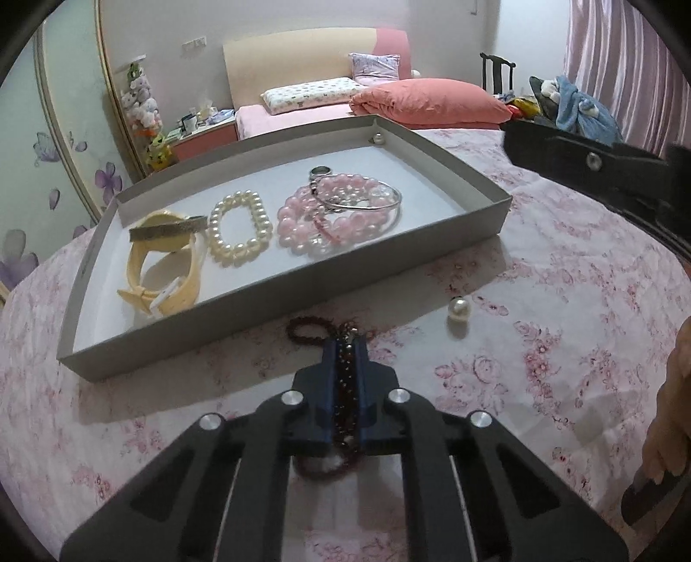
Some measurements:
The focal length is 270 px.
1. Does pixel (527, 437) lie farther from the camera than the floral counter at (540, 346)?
No.
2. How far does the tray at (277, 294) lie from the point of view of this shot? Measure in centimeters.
12.3 centimeters or so.
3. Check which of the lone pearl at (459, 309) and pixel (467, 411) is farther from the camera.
I'd go with the lone pearl at (459, 309).
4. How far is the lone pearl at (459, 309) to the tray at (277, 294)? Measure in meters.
Approximately 0.094 meters.
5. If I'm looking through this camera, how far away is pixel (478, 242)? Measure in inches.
Pixel (478, 242) sits about 6.8 inches away.
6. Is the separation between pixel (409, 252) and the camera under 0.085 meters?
No.
